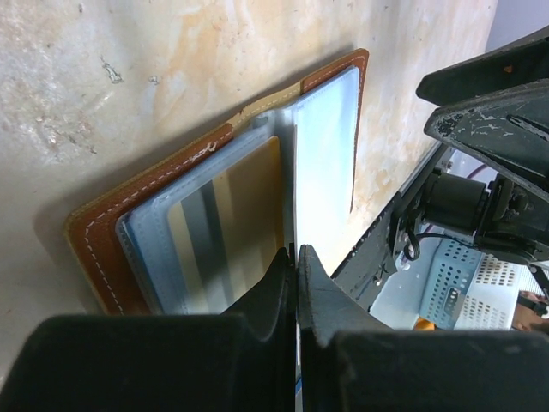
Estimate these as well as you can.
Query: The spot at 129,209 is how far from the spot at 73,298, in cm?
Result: 2.9 centimeters
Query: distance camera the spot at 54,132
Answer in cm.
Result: 8.4 centimeters
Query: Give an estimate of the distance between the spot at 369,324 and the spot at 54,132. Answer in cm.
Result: 8.0 centimeters
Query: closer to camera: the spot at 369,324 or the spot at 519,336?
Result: the spot at 519,336
